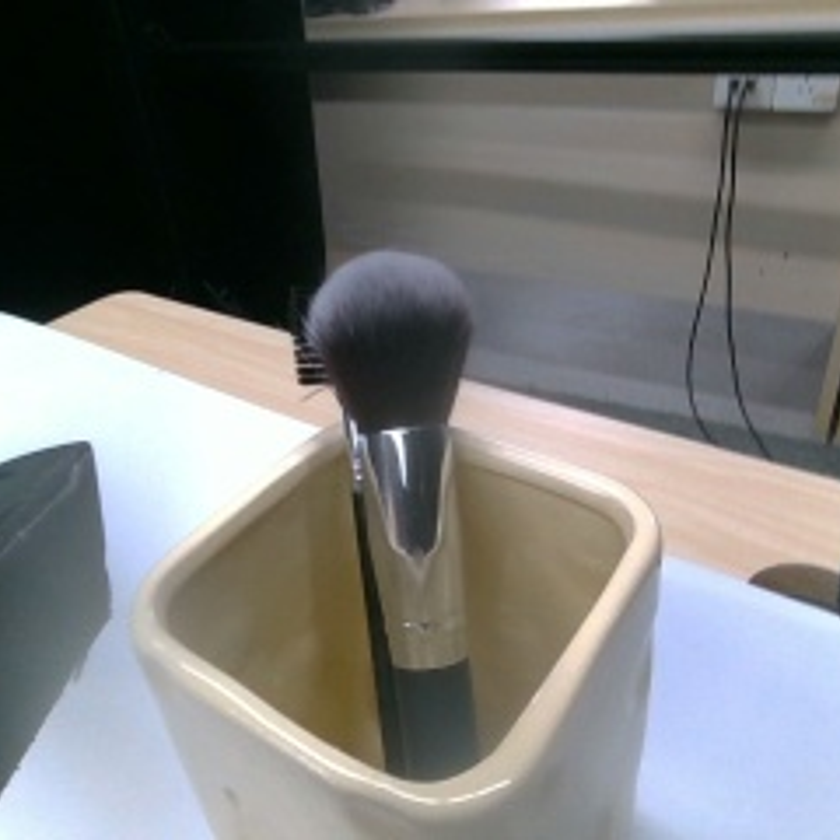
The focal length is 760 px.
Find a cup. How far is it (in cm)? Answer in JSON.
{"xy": [250, 617], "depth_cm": 16.7}
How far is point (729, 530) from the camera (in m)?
0.320
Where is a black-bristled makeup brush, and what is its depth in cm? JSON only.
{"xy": [390, 323], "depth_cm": 15.2}
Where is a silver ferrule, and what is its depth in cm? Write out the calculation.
Location: (404, 453)
Endpoints: (402, 428), (426, 665)
Apparent span = sqrt((426 - 402)^2 + (665 - 428)^2) = 238 px
Physical span: about 5.0 cm
Depth = focal length * physical span / apparent span = 760 * 5.0 / 238 = 16.0 cm
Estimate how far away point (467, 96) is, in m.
1.392
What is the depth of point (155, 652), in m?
0.130
